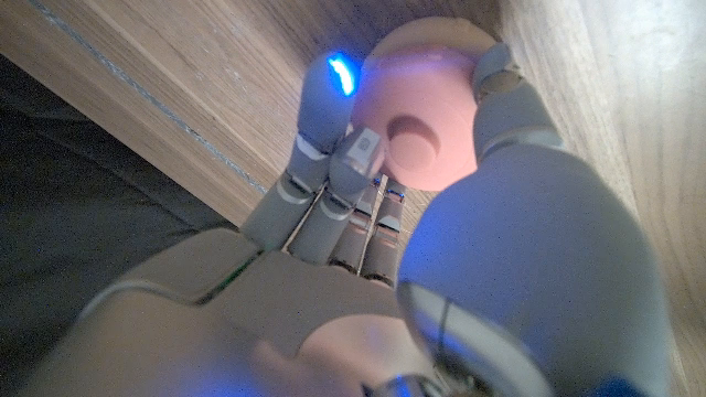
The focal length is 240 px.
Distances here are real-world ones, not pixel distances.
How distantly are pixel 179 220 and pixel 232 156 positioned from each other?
313mm

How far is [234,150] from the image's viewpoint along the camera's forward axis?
0.307m

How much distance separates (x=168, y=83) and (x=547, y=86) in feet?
1.081

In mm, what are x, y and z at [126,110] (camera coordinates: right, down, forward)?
(-336, -130, 356)

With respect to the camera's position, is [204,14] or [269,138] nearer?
[204,14]

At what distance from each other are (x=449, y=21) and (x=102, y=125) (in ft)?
2.005

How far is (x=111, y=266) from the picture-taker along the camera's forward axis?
454 millimetres

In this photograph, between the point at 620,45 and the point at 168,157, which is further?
the point at 168,157

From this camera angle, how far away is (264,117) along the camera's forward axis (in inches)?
9.18

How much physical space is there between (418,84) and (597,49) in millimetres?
76

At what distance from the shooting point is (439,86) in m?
0.103

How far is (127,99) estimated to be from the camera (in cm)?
32.8

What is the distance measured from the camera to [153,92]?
283 mm

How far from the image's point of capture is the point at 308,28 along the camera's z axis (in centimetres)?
15.0

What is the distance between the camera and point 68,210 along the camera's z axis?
1.390 feet

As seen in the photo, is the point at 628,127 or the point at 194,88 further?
the point at 194,88

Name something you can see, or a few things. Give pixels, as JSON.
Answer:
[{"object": "pink ring", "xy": [425, 116]}]

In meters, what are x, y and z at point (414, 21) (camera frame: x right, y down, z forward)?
(0.028, -0.084, 0.119)
